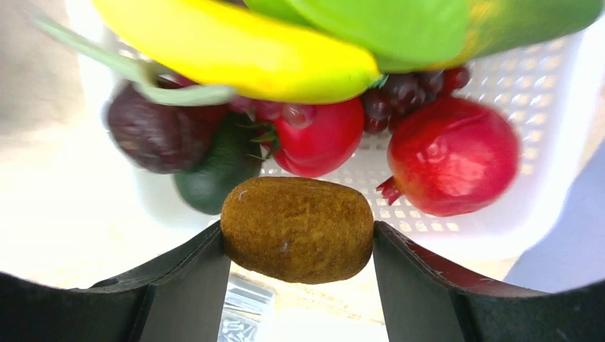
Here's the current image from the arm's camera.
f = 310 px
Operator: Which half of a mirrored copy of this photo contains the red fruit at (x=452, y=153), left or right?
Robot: left
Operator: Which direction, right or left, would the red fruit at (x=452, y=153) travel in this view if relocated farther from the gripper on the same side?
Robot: right
